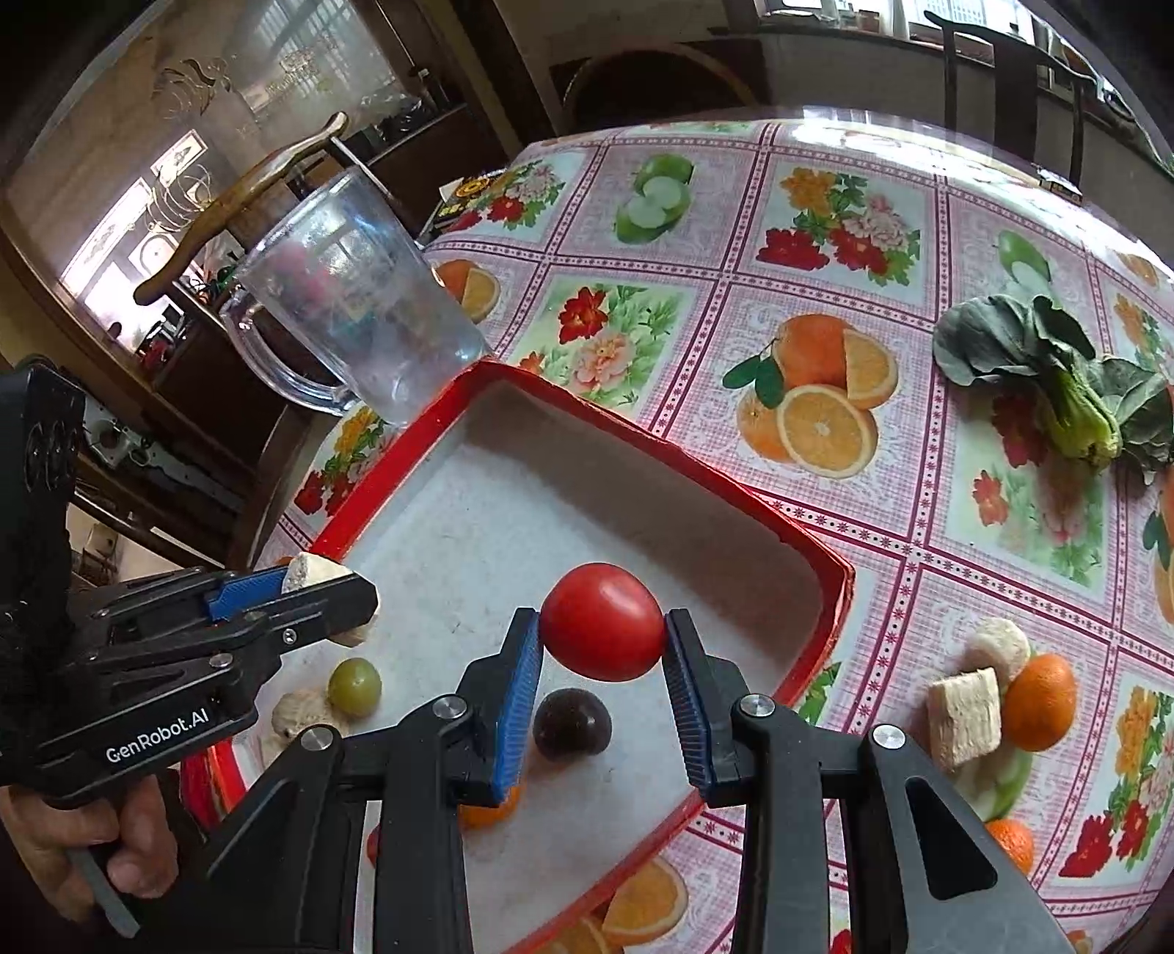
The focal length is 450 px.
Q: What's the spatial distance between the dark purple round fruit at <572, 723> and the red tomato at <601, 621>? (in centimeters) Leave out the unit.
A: 5.3
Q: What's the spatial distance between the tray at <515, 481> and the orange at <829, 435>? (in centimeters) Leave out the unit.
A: 14.6
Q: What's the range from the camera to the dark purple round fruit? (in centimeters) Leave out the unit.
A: 13.6
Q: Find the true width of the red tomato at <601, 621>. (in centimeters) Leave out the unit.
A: 3.3
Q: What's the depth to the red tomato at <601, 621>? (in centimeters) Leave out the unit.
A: 10.8
